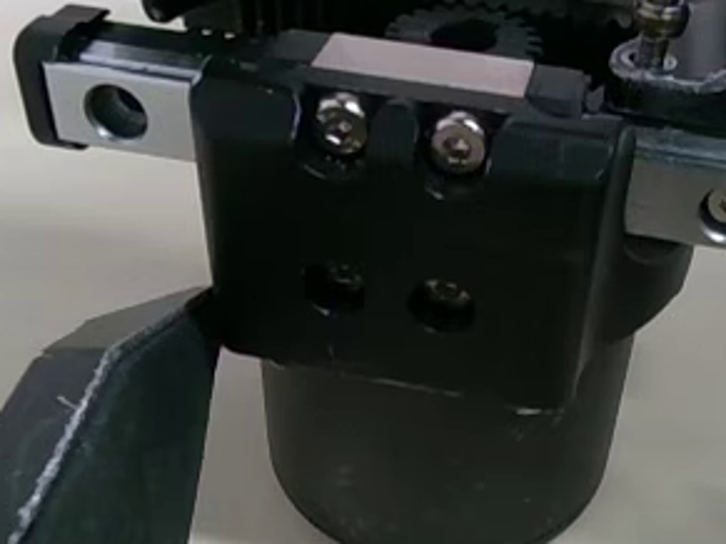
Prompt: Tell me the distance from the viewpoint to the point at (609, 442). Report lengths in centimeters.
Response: Somewhere near 12 centimeters.

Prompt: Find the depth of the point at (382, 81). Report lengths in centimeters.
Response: The point at (382, 81) sits about 8 centimeters away.

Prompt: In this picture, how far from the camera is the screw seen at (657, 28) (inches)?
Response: Its depth is about 3 inches.

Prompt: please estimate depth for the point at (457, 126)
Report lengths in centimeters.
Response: About 8 centimeters from the camera.

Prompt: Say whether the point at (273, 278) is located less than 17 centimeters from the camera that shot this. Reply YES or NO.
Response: YES

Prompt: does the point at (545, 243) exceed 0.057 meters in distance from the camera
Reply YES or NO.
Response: YES

